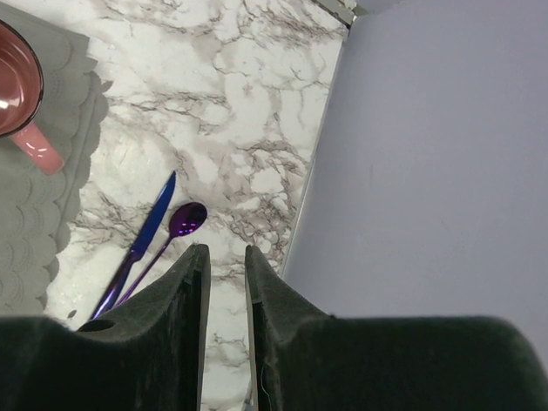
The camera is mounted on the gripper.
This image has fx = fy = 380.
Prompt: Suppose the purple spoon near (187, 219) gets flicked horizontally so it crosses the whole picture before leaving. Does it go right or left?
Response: right

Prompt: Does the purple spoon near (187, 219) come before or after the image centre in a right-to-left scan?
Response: after

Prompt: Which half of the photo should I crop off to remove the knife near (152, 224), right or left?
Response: left

